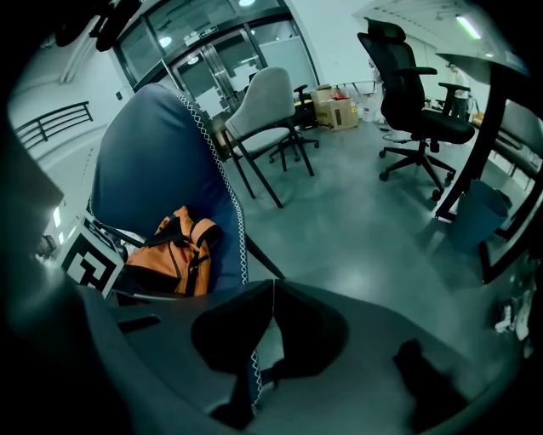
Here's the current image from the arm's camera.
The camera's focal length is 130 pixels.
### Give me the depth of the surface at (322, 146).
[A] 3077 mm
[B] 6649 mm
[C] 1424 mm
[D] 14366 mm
C

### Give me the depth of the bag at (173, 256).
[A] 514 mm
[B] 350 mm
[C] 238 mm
C

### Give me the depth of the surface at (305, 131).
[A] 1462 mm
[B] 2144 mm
B

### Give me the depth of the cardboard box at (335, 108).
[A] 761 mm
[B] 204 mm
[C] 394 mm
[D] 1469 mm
D

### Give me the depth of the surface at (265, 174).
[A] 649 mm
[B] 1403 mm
B

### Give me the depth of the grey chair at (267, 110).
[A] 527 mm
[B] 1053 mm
A

